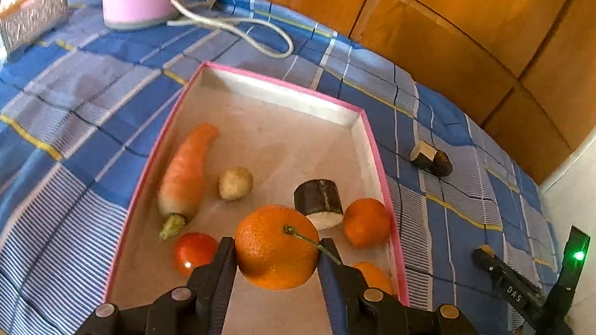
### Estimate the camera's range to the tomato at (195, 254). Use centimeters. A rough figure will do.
around 14 cm

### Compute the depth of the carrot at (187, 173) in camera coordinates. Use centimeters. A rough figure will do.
around 16 cm

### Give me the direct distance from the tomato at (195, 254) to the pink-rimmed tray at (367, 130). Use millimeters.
around 209 mm

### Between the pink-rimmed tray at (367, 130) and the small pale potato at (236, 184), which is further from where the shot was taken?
the pink-rimmed tray

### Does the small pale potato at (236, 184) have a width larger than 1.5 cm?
yes

